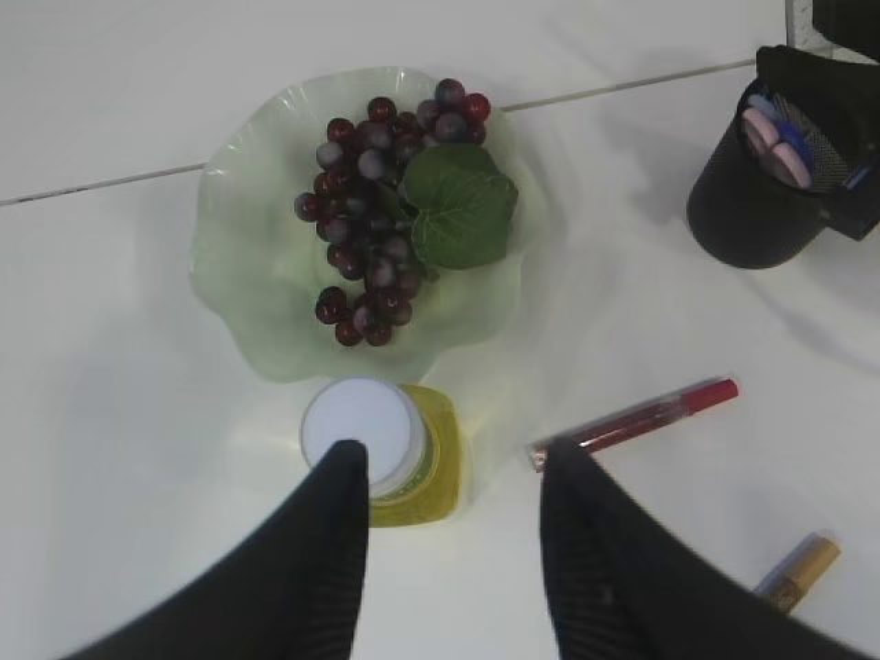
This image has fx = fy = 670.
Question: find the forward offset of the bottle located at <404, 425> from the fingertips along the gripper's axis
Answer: 9.4 centimetres along the approach axis.

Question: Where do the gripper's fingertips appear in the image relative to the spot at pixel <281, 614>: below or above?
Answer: In the image, the gripper's fingertips are above the spot at pixel <281, 614>.

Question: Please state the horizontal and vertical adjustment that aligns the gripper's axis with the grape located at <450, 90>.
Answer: Move 0.1 centimetres right and 4.9 centimetres up.

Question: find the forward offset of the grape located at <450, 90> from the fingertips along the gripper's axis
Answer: 32.6 centimetres along the approach axis.

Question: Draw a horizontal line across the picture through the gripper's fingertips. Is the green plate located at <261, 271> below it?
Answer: No.

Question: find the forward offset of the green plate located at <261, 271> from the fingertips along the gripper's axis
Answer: 32.7 centimetres along the approach axis.

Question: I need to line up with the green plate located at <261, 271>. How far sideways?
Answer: Maybe 12.3 centimetres left.

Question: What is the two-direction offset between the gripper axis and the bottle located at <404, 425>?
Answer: Shift 1.5 centimetres left and 4.4 centimetres down.

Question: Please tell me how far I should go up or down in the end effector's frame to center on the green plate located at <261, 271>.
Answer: Go 6.7 centimetres down.

